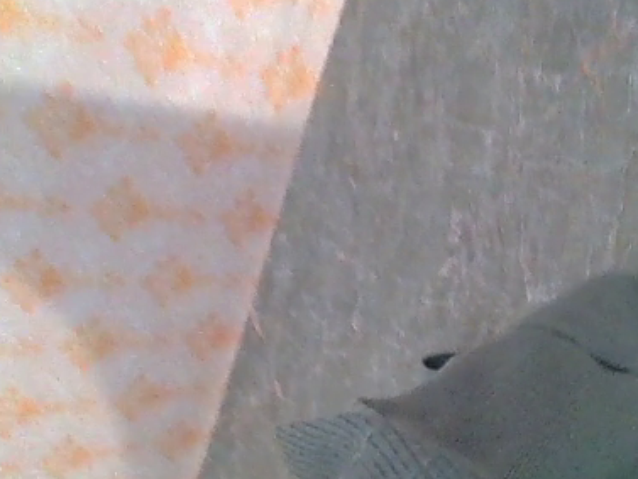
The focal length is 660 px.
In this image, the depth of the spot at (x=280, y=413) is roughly 66.6 cm.
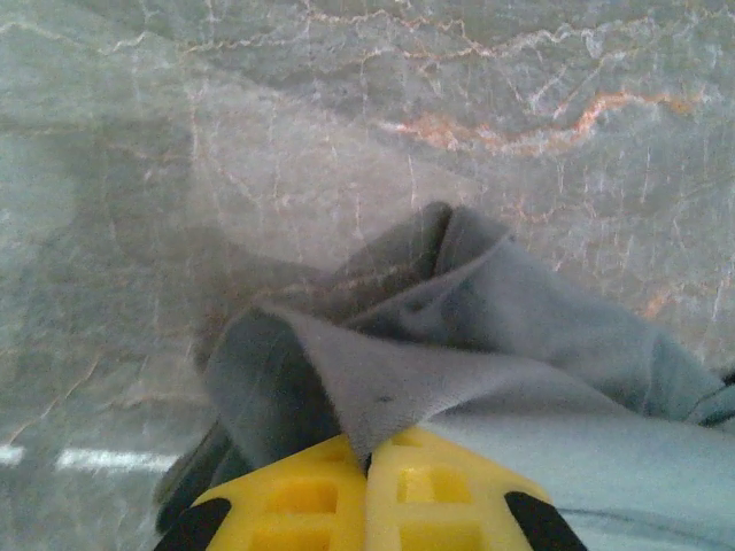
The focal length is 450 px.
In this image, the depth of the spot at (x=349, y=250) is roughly 15.2 cm.
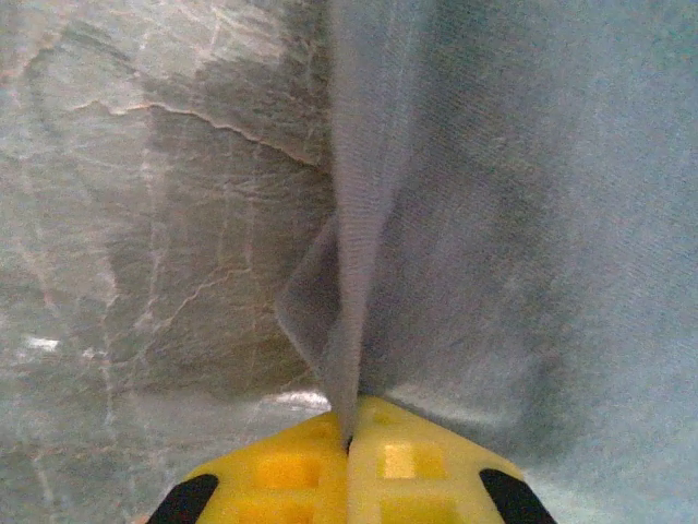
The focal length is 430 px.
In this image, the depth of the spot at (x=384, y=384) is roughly 10.3 cm.
